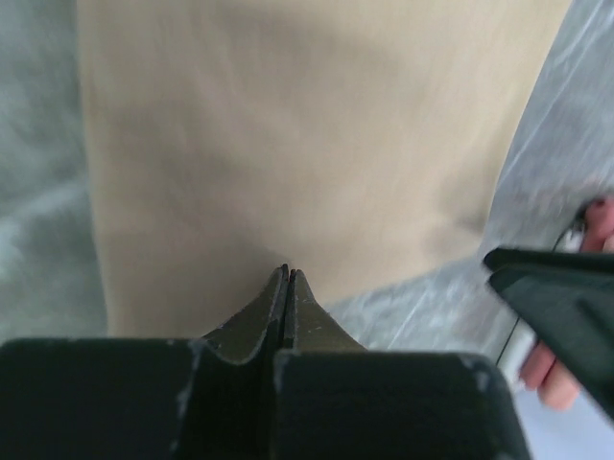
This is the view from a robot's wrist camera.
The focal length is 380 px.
> What's the depth to the surface at [536, 435] (cm)? Answer in JSON.
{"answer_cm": 67.9}
> What's the depth to the tan cloth @ [307, 144] (cm)? Answer in JSON.
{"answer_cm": 15.3}
> What's the depth to the surface at [186, 45] (cm)? Answer in JSON.
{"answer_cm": 11.6}
